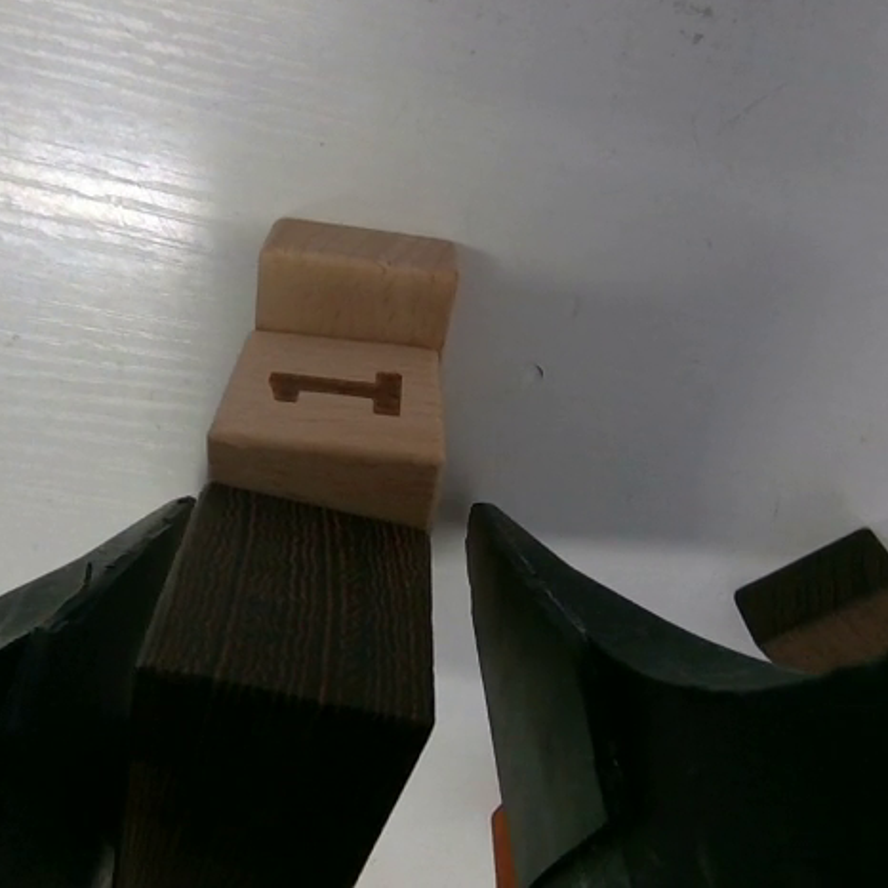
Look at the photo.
### Is the separation between the dark block near [281, 717] and the tool tip below 5 centimetres? (yes/no)
No

